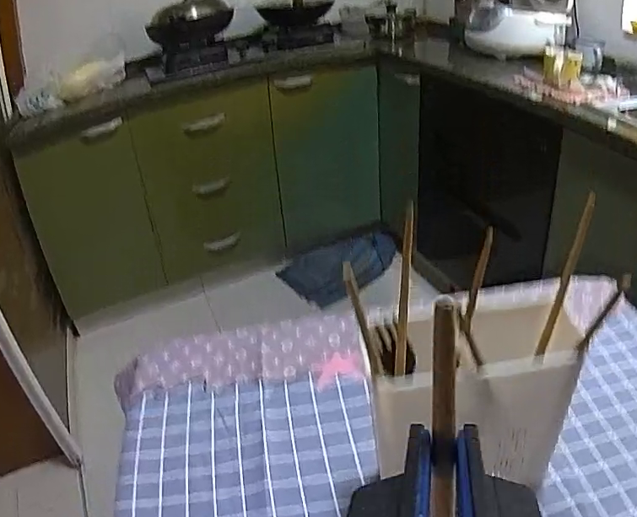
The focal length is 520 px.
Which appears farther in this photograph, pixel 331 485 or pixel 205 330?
pixel 205 330

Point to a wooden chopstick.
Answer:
(443,353)

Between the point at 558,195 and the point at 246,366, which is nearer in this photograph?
the point at 246,366

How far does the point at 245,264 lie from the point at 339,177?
0.481 meters

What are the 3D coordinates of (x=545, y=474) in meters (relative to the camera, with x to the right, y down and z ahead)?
(0.185, 0.182, 0.378)

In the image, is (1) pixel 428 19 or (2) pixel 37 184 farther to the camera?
(1) pixel 428 19

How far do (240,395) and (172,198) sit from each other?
1325mm

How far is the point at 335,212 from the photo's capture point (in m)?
2.012

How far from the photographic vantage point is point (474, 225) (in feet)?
4.851

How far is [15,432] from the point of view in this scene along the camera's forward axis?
124.4 cm

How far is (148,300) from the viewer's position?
1.894 m

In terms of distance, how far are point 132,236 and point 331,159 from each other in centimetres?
75.8

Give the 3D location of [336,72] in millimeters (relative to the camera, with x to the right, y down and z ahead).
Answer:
(38, -636, 1710)

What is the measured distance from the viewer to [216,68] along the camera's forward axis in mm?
1601

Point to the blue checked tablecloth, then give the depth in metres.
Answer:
(243, 462), 0.440 metres

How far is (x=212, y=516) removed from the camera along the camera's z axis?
15.51 inches

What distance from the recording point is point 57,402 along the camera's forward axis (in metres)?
1.364

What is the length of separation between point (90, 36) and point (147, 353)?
172.3cm

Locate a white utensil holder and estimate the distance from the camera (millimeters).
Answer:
(511, 403), 305 millimeters

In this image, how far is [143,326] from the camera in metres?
1.831
